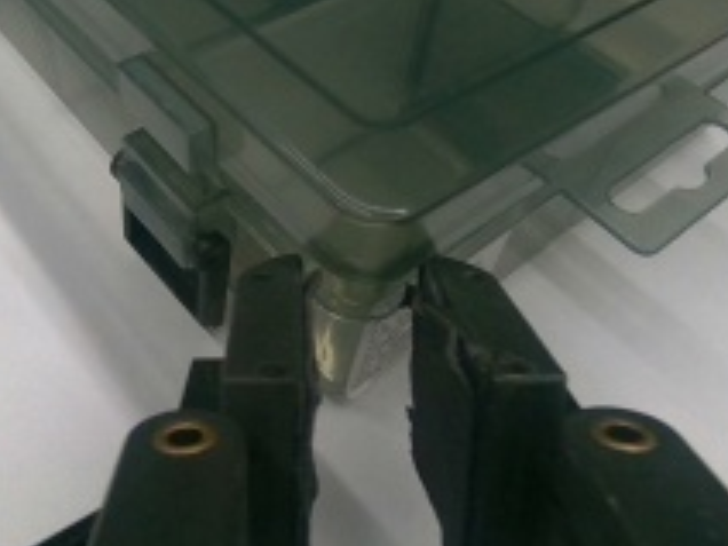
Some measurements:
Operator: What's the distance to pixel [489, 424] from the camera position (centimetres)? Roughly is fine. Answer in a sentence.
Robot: The z-distance from the camera to pixel [489, 424] is 7 centimetres.
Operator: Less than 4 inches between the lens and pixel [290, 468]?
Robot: Yes
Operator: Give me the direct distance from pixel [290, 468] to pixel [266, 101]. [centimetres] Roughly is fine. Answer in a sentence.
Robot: The distance separating pixel [290, 468] and pixel [266, 101] is roughly 6 centimetres.
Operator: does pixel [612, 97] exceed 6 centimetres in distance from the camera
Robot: Yes
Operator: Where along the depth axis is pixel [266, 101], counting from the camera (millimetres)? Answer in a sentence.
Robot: Along the camera's viewing axis, pixel [266, 101] is 112 millimetres out.
